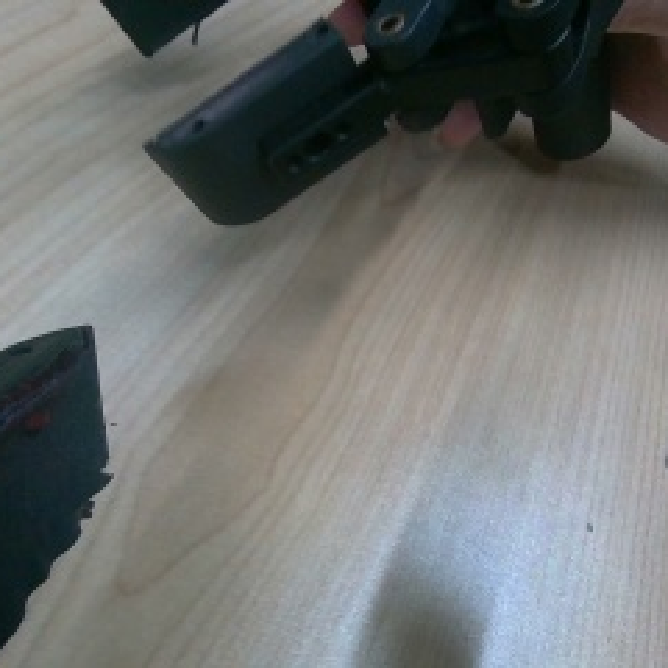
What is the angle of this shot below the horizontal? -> 51°
